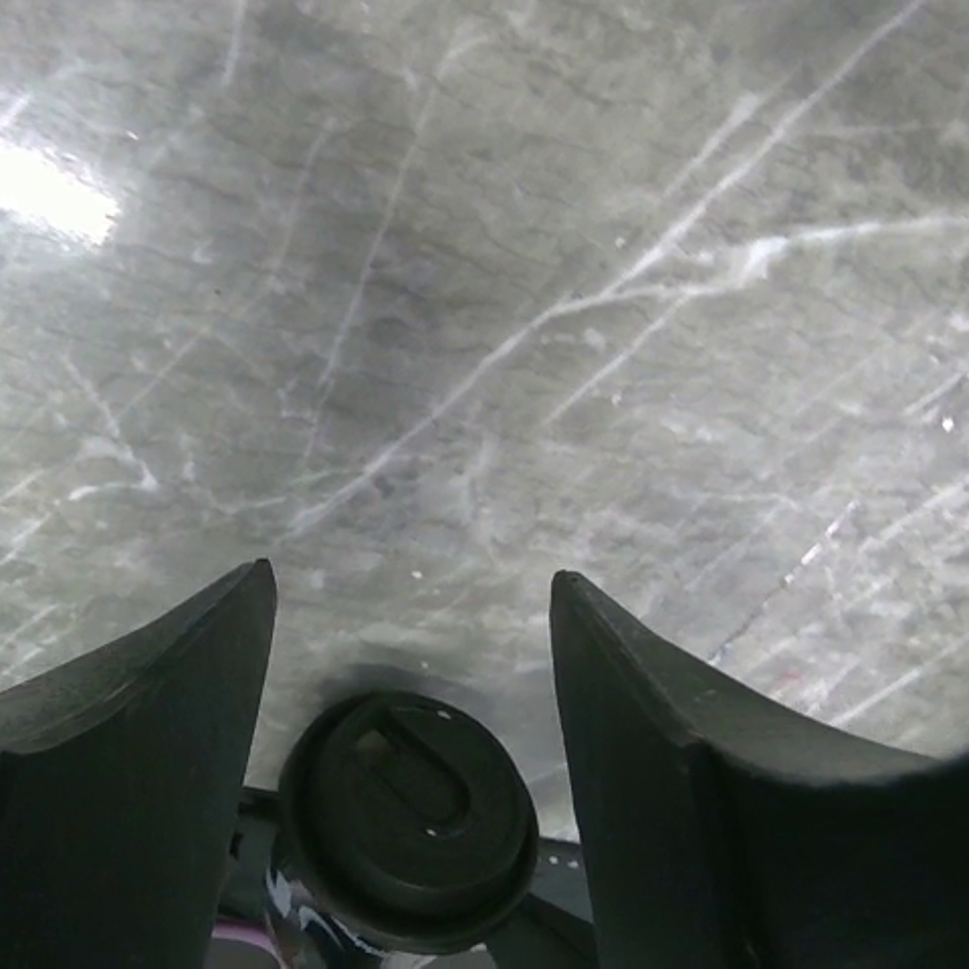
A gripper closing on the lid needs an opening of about 8.7 cm.
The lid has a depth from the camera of 24.8 cm.
